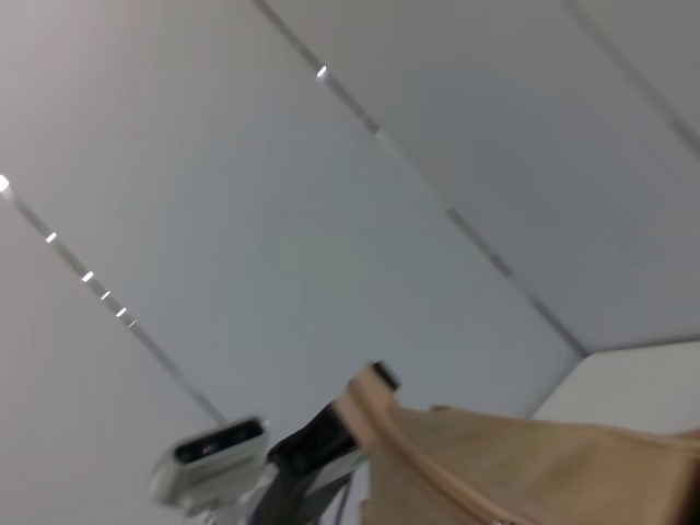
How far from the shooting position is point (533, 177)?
0.81 meters

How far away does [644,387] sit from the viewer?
0.73 metres

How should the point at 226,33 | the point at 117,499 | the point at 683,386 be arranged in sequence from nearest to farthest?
the point at 683,386, the point at 117,499, the point at 226,33

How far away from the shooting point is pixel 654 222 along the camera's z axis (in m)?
0.72

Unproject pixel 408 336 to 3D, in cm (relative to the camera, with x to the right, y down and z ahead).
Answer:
(6.7, 9.6, 87.3)

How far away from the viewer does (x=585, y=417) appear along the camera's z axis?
78.0cm

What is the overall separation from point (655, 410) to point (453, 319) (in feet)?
0.93

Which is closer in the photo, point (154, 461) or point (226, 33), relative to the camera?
point (154, 461)

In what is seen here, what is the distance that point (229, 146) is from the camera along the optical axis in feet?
2.83

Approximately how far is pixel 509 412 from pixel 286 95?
518mm

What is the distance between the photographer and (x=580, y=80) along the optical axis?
697 mm

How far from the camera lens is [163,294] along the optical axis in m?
0.81

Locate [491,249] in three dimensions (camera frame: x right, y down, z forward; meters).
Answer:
(0.186, -0.020, 0.920)

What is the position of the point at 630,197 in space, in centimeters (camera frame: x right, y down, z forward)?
(29.8, -7.3, 72.8)

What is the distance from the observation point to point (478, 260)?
0.91 meters

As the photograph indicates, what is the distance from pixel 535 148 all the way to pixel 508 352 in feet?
0.93

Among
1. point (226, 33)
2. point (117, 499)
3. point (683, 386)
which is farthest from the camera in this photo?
point (226, 33)

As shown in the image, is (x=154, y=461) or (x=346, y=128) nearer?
(x=154, y=461)

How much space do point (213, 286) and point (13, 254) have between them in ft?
0.76

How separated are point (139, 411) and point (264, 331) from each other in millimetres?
172

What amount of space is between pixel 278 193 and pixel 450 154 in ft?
0.76

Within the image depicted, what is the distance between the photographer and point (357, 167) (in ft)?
2.94

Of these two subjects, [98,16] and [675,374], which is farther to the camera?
[98,16]
